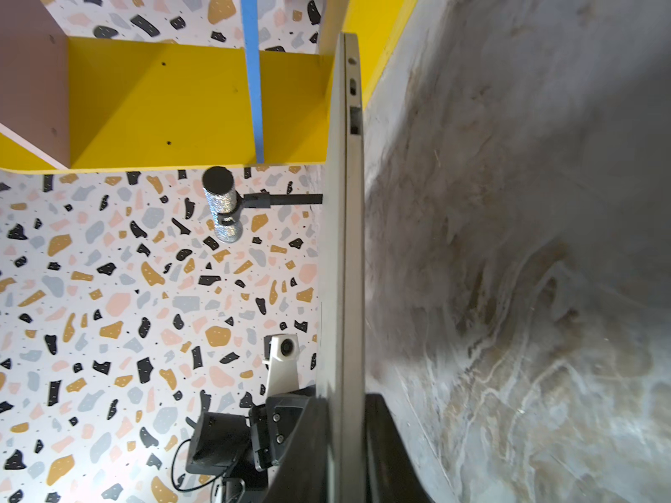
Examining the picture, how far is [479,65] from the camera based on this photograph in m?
0.179

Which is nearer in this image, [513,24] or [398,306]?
[513,24]

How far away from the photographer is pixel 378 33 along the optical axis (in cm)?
29.0

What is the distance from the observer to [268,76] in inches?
19.53

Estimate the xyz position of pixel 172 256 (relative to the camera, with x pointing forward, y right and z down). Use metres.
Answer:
(0.812, -0.457, 0.013)

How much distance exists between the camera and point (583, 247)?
0.128 m

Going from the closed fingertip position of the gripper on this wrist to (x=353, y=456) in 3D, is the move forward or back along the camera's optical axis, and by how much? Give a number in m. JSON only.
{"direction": "back", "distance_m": 0.027}

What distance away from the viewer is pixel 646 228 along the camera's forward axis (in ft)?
0.347

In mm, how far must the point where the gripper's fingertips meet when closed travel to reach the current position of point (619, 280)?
125

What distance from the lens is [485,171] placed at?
183 millimetres

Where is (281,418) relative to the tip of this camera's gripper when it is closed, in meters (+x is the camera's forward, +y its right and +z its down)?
(0.248, -0.069, 0.138)

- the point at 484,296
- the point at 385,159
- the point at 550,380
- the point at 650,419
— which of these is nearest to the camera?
the point at 650,419

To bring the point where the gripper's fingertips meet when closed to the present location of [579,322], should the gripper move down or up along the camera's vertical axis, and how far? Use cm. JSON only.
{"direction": "up", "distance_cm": 1.8}

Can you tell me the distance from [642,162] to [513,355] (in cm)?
11.7

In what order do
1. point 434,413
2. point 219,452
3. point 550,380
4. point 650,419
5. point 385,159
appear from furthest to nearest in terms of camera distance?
point 219,452 → point 385,159 → point 434,413 → point 550,380 → point 650,419

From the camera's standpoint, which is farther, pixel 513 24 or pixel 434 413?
pixel 434 413

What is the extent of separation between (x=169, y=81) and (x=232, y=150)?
14.2cm

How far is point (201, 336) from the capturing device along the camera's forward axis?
0.791m

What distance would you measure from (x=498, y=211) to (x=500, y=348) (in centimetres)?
8.5

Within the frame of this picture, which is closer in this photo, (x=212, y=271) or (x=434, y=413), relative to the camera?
(x=434, y=413)

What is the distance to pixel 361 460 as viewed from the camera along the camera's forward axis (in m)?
0.067

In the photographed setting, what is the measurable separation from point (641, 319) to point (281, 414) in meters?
0.342

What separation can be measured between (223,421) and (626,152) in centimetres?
46.4

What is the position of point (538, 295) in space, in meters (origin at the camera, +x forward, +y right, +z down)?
(0.153, 0.113, 0.023)

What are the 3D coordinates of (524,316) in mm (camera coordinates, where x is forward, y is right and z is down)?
(164, 112, 36)

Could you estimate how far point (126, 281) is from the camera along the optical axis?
0.781 m

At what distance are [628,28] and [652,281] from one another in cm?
9.3
